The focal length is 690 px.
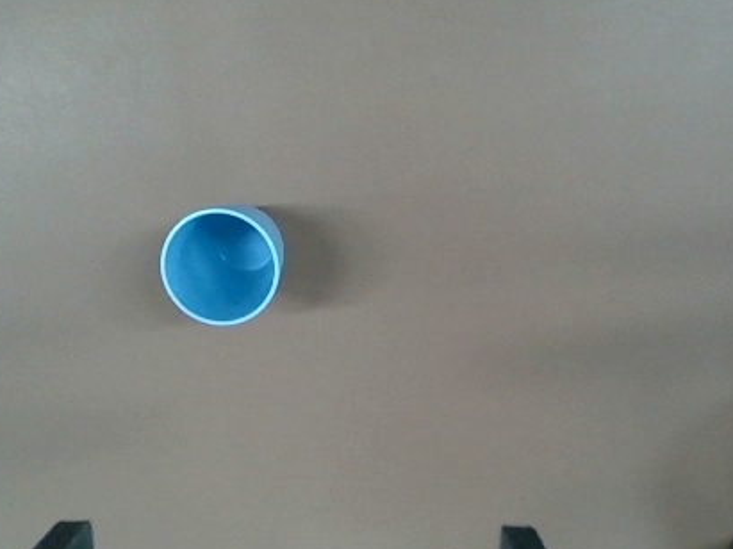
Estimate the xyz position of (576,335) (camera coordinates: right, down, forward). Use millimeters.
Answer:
(173, 51, 570)

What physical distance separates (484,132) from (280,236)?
178 millimetres

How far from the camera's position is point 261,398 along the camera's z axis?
23.01 inches

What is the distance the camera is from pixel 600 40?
0.519 m

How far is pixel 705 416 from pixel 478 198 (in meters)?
0.270

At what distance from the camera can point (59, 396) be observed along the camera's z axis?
1.922 feet

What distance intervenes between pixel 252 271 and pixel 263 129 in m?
0.113

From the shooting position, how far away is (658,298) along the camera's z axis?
0.562 metres

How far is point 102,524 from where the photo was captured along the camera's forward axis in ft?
2.011

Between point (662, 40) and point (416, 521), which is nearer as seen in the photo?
point (662, 40)

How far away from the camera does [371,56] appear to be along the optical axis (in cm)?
52.4

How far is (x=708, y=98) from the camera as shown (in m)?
0.528

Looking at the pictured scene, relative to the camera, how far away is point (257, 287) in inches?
20.54

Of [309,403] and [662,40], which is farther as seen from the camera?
[309,403]

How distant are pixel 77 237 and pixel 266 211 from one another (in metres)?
0.157

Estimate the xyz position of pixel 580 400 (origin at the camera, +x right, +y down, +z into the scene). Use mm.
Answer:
(180, 106, 582)

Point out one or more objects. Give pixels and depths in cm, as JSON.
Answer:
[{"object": "empty upright cup", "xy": [220, 266], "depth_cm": 55.0}]

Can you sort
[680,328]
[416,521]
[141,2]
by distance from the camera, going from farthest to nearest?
[416,521]
[680,328]
[141,2]
